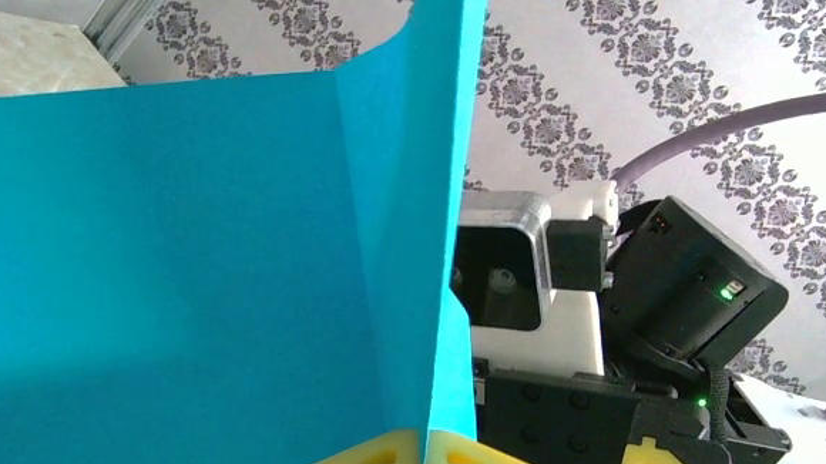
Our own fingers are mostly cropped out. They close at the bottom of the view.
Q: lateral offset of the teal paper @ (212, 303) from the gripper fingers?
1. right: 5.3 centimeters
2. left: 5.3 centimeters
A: 2.
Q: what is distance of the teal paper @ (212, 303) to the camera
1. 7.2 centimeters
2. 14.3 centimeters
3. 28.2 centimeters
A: 2.
